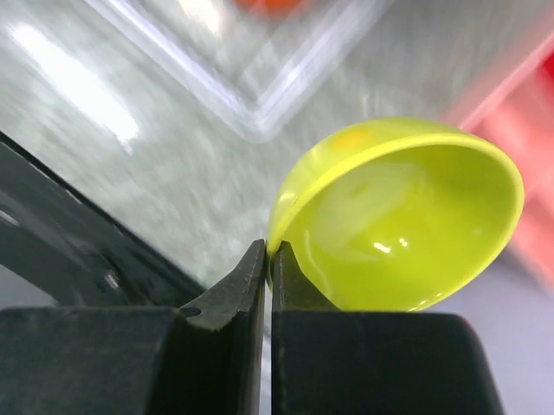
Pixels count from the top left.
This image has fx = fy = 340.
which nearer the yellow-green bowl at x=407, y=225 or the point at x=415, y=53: the yellow-green bowl at x=407, y=225
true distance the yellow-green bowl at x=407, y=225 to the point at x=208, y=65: 270 millimetres
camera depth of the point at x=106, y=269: 388 millimetres
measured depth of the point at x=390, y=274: 188 millimetres
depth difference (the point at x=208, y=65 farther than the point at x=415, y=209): 168 millimetres
